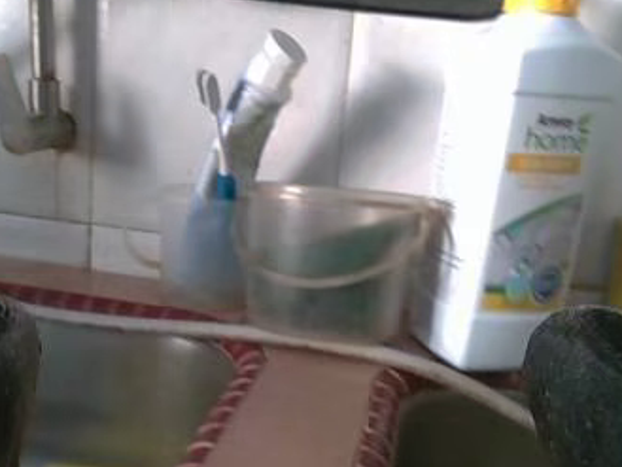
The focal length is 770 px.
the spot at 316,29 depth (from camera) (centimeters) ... 53.8
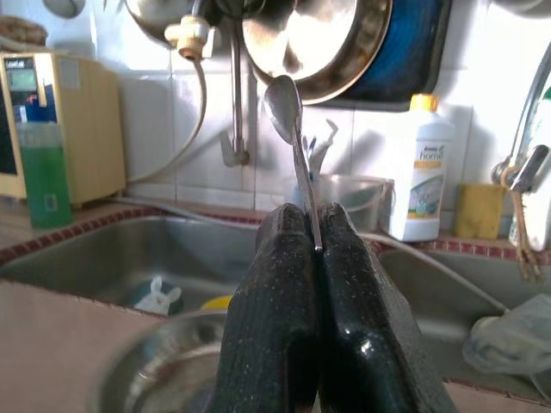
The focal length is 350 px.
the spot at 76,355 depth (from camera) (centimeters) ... 27.4
